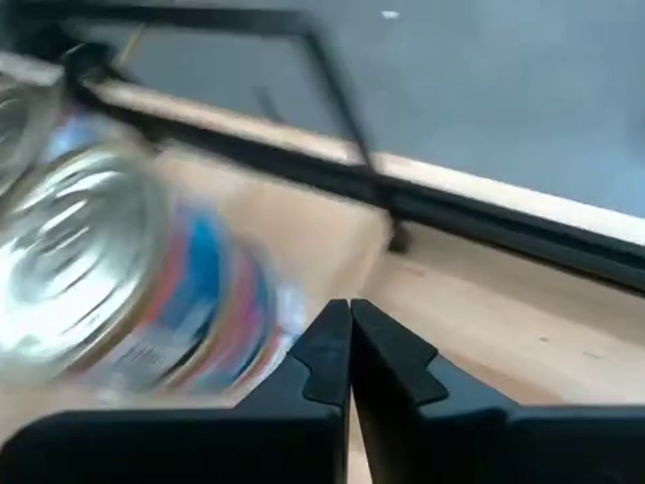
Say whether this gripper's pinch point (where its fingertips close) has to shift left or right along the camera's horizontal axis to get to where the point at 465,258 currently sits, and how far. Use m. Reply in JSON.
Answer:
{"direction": "right", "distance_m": 0.078}

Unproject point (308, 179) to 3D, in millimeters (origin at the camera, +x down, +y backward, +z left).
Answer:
(-43, -305, 10)

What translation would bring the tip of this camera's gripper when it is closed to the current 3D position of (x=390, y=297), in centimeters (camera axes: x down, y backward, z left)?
(1.6, -16.3, -3.4)

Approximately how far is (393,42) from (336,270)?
1299 mm

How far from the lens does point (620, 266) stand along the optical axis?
0.224 meters

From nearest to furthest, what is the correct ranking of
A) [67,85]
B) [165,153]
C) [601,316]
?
[601,316]
[165,153]
[67,85]

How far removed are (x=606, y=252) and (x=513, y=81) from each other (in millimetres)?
1063

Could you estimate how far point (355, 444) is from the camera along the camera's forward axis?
0.245m

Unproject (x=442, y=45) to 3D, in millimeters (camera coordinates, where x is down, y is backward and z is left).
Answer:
(-576, -1282, -351)

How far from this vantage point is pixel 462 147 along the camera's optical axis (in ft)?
3.740

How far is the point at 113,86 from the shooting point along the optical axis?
46.8cm

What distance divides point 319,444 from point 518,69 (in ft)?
4.310

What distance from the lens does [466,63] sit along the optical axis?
1220mm

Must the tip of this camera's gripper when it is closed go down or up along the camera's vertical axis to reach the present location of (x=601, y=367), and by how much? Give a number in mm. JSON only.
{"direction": "down", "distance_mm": 44}

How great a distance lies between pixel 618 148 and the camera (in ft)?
3.244

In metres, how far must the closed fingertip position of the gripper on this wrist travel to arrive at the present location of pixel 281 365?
0.041

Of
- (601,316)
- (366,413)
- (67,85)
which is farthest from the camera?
(67,85)

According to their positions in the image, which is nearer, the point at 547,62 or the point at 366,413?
the point at 366,413

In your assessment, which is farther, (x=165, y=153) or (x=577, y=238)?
(x=165, y=153)

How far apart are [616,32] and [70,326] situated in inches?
53.72

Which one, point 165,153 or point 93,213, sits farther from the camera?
point 165,153

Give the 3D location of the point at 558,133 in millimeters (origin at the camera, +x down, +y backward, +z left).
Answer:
(-258, -1048, -561)

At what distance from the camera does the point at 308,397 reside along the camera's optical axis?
0.061 metres

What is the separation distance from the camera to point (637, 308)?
0.736 ft

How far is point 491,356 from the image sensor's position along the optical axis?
0.786ft

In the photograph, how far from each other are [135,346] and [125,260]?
2.7 centimetres

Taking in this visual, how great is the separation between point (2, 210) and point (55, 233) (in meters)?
0.048
